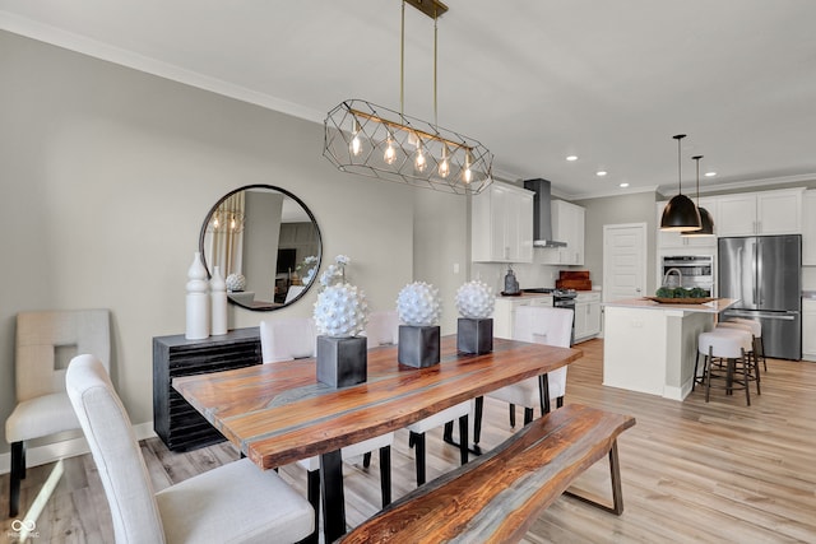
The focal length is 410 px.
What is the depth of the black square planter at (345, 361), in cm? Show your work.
Edges: (341, 337), (341, 388)
True span ≈ 19.6 cm
Span in pixels = 388 − 337 = 51 px
Distance from the camera = focal length × true span / span in pixels = 410 × 19.6 / 51 = 157.6 cm
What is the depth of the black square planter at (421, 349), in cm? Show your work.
Edges: (419, 325), (419, 369)
True span ≈ 20.0 cm
Span in pixels = 369 − 325 = 44 px
Distance from the camera = focal length × true span / span in pixels = 410 × 20.0 / 44 = 186.4 cm
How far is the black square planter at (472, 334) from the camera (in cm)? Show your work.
Edges: (474, 318), (474, 355)
True span ≈ 20.0 cm
Span in pixels = 355 − 318 = 37 px
Distance from the camera = focal length × true span / span in pixels = 410 × 20.0 / 37 = 221.6 cm
